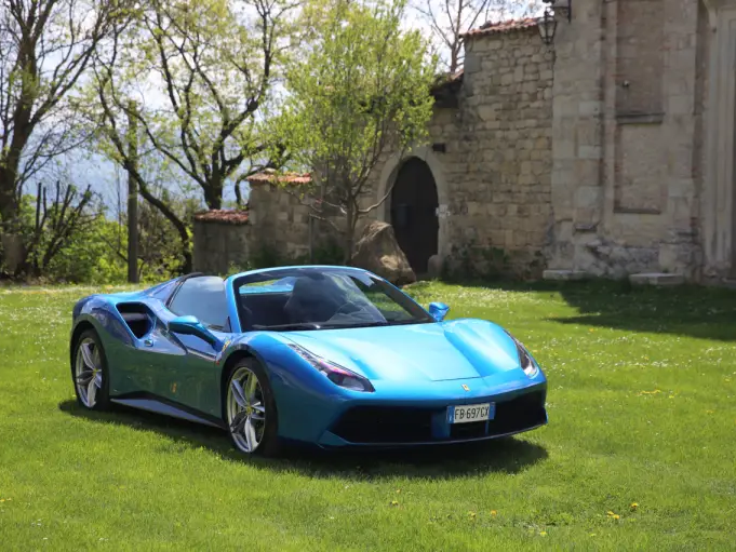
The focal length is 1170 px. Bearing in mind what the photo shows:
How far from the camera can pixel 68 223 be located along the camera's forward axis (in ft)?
101

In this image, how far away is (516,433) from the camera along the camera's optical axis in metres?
7.34

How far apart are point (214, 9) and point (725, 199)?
19.4 m

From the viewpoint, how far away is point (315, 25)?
115 feet

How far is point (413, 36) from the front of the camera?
22.4 metres

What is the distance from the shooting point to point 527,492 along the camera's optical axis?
620 centimetres

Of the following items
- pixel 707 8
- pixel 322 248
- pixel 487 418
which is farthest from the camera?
pixel 322 248

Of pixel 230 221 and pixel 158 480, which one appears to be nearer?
pixel 158 480

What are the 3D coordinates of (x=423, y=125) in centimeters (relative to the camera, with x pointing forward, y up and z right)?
(2404, 309, 113)

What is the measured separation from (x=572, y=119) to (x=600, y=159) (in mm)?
1018

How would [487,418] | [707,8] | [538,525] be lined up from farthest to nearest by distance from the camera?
[707,8]
[487,418]
[538,525]

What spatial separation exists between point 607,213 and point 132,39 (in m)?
18.3

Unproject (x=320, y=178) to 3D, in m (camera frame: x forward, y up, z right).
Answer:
(26.51, 2.21, -1.08)

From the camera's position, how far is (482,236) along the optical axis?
24.8 m

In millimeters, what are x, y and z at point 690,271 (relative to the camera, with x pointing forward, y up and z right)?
(20207, 75, 5581)

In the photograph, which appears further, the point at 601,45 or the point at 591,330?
the point at 601,45

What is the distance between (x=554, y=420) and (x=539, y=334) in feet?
20.2

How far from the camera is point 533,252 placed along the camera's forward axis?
23.8 meters

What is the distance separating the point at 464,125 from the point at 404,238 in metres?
3.17

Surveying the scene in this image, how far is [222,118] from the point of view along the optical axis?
119 feet

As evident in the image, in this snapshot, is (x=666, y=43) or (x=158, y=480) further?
(x=666, y=43)

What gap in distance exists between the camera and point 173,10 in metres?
34.4

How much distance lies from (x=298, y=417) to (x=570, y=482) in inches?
63.6
